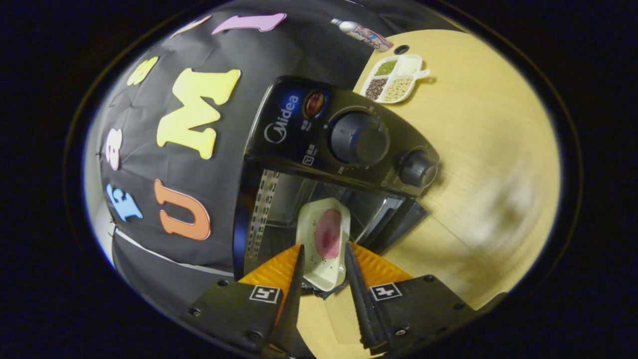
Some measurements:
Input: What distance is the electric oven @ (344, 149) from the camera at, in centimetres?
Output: 8.8 centimetres.
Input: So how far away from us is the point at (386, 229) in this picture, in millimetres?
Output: 180 millimetres.
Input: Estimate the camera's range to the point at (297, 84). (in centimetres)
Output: 7.0 centimetres.
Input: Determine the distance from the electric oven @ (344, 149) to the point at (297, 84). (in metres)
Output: 0.051 metres.
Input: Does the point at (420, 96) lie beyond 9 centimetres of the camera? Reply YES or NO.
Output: YES.
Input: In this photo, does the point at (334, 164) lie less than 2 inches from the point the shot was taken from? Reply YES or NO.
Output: NO.
